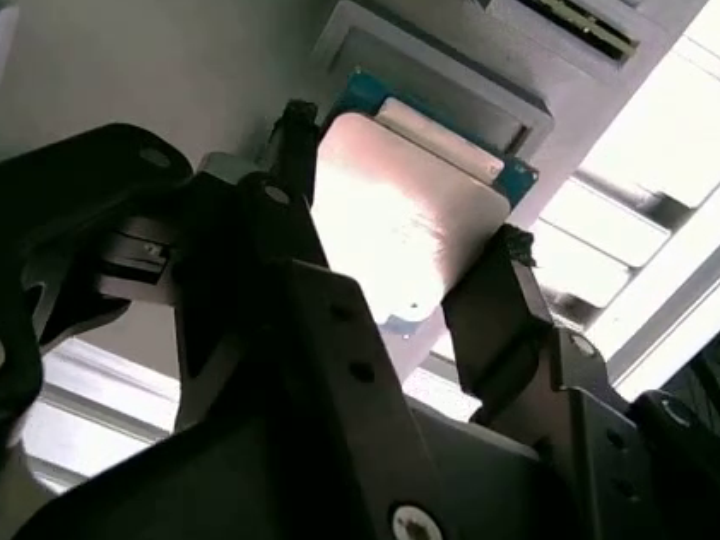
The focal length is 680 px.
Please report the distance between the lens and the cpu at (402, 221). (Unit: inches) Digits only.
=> 5.7
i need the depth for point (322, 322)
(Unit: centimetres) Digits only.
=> 8.3
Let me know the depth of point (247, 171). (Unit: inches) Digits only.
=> 4.7
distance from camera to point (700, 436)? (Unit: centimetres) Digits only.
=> 10.8
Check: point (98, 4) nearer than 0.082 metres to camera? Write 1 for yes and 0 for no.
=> 0
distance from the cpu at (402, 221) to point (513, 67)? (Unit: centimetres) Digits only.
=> 5.2
